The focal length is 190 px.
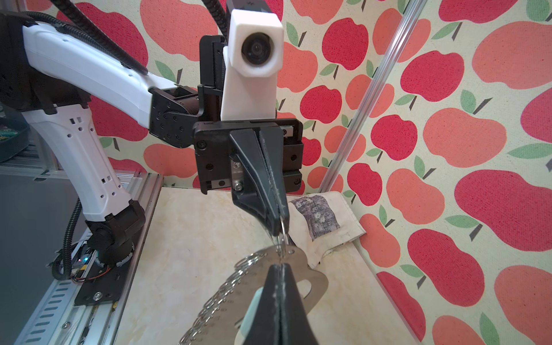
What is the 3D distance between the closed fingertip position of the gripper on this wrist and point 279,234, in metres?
0.03

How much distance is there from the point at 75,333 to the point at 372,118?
0.97 metres

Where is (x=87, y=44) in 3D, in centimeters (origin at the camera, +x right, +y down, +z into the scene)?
(-22.9, -13.7, 23.2)

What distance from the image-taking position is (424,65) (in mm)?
605

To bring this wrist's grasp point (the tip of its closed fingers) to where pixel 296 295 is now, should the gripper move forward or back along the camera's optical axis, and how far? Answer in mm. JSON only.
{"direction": "back", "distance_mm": 21}

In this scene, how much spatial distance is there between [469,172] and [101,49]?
764 millimetres

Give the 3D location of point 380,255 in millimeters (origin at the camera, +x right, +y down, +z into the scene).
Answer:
(368, 298, 693)

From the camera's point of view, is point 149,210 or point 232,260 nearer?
point 232,260

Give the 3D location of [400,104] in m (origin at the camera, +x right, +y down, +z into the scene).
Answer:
(0.426, -0.200, 0.671)

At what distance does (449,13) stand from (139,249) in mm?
1046

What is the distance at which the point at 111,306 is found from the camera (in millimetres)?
390

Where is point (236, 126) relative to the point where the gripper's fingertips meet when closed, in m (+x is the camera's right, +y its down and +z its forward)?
(-0.036, -0.082, 0.069)

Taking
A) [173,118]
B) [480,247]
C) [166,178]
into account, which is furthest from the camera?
[166,178]

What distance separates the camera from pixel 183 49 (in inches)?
21.52

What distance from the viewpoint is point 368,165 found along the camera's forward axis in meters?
0.78

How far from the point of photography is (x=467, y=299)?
0.48 m

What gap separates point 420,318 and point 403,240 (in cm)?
19.9

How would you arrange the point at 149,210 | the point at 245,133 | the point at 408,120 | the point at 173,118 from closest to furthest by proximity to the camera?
the point at 245,133 → the point at 173,118 → the point at 149,210 → the point at 408,120

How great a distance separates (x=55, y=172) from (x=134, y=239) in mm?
351

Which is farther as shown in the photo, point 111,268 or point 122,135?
point 122,135

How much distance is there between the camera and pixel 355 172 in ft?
2.73

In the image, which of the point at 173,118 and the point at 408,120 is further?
the point at 408,120

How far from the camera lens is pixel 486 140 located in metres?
0.47

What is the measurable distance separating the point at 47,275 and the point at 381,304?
836 millimetres

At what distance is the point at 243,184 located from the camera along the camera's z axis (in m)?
0.17

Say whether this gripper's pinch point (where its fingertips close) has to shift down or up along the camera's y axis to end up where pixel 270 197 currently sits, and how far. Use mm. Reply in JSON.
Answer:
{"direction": "up", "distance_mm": 32}

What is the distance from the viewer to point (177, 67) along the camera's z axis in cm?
56.6
